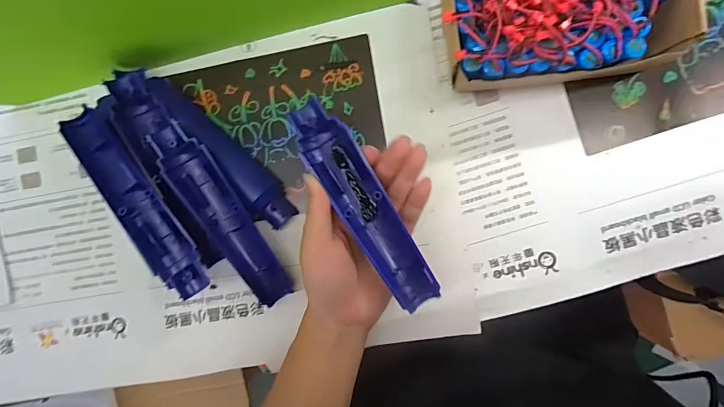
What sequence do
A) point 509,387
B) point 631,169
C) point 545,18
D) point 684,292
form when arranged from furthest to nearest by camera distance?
point 684,292 > point 509,387 > point 631,169 > point 545,18

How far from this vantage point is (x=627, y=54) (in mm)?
284

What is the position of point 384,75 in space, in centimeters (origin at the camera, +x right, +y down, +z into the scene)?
(1.9, -11.1, 34.7)

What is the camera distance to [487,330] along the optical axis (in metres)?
0.433

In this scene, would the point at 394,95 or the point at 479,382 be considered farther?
the point at 479,382

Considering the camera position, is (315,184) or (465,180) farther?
(465,180)

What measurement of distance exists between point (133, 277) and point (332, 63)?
0.862 ft

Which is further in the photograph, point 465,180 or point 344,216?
point 465,180

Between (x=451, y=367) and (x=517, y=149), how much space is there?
237mm

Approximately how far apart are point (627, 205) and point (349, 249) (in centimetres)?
23.2

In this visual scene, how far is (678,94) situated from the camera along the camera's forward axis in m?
0.329

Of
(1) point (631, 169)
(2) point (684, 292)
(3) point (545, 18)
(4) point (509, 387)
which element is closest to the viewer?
(3) point (545, 18)

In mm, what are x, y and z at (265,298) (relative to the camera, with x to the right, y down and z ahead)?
(-83, 81, 341)

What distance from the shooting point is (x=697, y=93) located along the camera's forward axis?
0.328 metres

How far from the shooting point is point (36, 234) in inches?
14.13

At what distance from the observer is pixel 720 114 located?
12.85 inches

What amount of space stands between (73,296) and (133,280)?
0.196 feet

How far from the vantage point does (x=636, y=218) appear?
32.9cm

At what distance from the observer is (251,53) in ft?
1.162

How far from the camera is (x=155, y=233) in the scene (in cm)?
32.1

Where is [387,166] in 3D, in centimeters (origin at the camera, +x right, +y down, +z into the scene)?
(1.8, -2.7, 29.1)

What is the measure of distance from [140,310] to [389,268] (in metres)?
0.237

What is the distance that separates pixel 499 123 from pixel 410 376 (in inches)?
10.55
